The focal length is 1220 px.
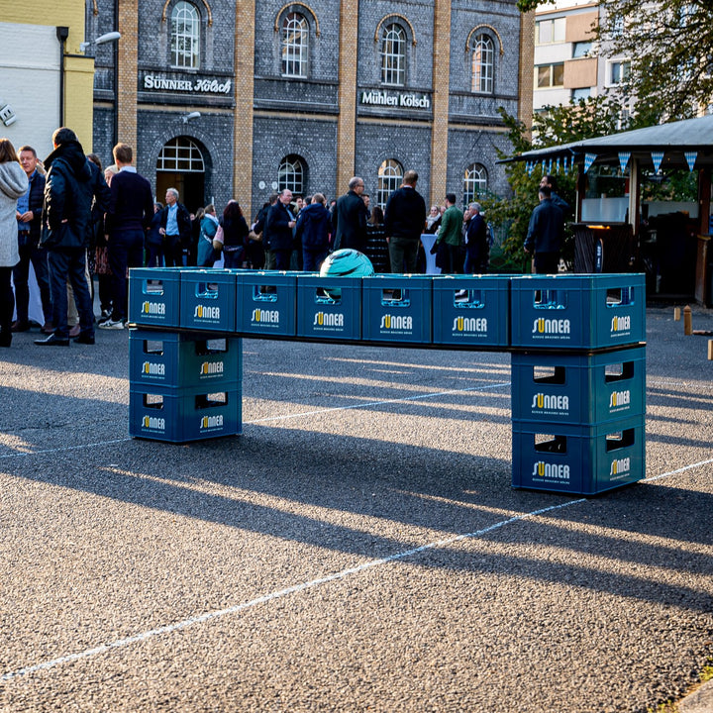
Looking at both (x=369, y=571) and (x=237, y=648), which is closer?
(x=237, y=648)

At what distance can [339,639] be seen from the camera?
4.42 metres

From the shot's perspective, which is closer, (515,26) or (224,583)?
(224,583)

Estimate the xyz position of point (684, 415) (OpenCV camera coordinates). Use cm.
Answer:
(268, 48, 1000)

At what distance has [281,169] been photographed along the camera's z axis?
138 ft

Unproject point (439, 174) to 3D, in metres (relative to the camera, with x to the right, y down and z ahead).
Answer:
(3.07, -6.74, 45.34)

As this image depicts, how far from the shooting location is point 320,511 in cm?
639

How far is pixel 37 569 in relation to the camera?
17.3 ft

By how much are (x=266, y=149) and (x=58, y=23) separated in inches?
537

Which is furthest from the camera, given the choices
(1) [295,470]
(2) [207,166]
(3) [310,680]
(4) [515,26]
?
(4) [515,26]

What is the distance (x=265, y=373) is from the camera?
12.4 m

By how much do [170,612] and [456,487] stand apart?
2670mm

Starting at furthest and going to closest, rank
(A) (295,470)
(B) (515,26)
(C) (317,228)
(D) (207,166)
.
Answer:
(B) (515,26) → (D) (207,166) → (C) (317,228) → (A) (295,470)

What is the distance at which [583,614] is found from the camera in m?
4.71

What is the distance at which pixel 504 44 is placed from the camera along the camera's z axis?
155ft

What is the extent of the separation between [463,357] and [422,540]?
8697 millimetres

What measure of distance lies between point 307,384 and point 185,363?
3.35 m

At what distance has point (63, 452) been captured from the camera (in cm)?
792

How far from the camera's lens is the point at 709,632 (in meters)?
4.55

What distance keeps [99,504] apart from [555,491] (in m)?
2.52

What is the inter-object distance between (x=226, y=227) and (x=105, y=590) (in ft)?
61.3

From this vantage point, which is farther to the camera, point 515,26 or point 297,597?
point 515,26

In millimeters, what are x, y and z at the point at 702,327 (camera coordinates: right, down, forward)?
(5473, -462, 19344)
